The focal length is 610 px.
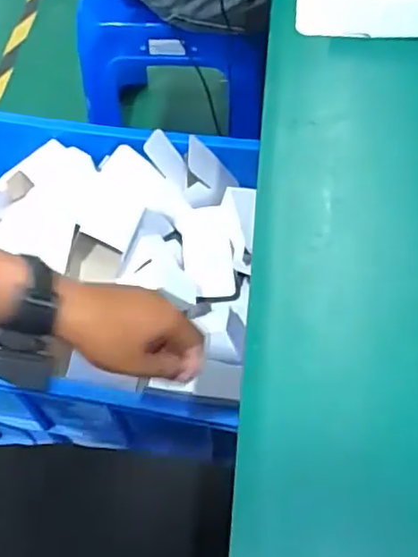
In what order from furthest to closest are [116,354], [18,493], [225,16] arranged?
[225,16] > [116,354] > [18,493]

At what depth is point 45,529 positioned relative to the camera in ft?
1.37

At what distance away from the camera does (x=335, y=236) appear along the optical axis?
367 millimetres

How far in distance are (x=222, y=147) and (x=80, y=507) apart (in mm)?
594

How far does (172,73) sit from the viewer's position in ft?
4.69

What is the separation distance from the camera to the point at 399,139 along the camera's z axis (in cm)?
39.9

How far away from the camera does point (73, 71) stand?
1.53 meters

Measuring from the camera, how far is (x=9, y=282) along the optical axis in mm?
440

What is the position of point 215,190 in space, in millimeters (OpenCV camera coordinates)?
(9, -127, 871)

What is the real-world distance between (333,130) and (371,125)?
0.03 m

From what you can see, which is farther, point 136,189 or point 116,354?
point 136,189

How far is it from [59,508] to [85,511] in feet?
0.06

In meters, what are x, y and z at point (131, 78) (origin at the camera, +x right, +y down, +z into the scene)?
(-0.190, -0.488, 1.438)

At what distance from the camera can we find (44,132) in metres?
0.94

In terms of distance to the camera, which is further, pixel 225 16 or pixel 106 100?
pixel 106 100

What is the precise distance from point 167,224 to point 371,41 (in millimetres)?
503

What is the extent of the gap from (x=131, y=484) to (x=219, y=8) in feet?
2.04

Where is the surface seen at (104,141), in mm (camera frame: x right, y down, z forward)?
(-161, -211, 917)

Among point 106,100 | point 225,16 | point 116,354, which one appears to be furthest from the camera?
point 106,100

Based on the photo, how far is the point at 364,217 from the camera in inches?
14.68

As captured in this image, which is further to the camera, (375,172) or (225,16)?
(225,16)

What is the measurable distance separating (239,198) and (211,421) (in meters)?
0.31

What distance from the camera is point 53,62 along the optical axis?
1537 millimetres
